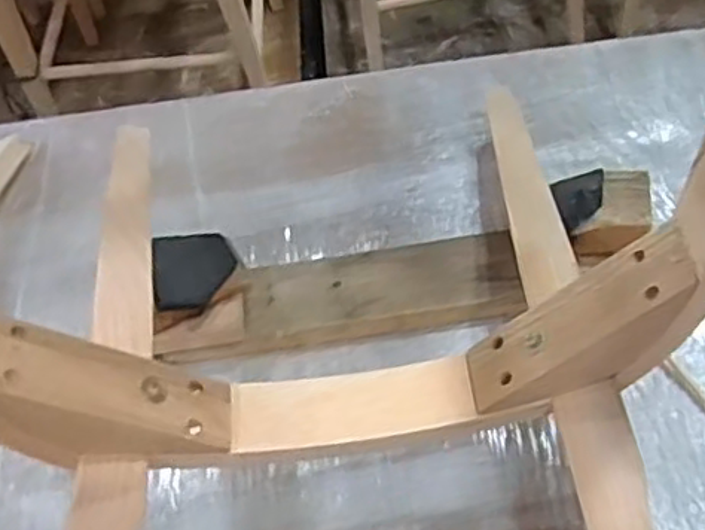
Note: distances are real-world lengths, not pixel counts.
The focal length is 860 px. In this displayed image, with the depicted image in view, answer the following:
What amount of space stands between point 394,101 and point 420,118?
38mm

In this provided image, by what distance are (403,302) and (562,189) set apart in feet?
0.59

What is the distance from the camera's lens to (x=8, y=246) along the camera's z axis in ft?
3.06

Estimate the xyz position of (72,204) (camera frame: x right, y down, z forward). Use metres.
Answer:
(-0.301, -0.065, 0.986)

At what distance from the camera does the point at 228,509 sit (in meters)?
0.72

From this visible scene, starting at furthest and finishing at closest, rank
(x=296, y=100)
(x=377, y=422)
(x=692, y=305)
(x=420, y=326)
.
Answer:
(x=296, y=100)
(x=420, y=326)
(x=377, y=422)
(x=692, y=305)

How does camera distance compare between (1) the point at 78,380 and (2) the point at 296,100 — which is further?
(2) the point at 296,100

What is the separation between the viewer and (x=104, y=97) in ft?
6.89

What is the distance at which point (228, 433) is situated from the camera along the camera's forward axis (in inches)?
23.77

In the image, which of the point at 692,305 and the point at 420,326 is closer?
the point at 692,305

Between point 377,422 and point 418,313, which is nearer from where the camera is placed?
point 377,422

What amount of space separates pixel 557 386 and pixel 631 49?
60.0 cm

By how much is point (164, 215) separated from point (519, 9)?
4.584 ft

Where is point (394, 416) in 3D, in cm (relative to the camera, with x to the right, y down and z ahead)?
(3.3, 10.8, 61.9)

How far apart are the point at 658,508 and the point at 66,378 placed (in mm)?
441

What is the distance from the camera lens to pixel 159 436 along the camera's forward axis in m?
0.58

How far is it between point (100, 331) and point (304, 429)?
168 millimetres

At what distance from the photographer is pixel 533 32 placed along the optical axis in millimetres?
2039

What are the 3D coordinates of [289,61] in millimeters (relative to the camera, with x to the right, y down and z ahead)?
(-142, -486, 2106)

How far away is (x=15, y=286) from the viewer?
0.90 metres

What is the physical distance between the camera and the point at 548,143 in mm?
928

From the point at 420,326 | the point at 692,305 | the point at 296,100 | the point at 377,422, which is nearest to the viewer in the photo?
the point at 692,305

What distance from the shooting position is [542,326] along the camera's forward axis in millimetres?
586
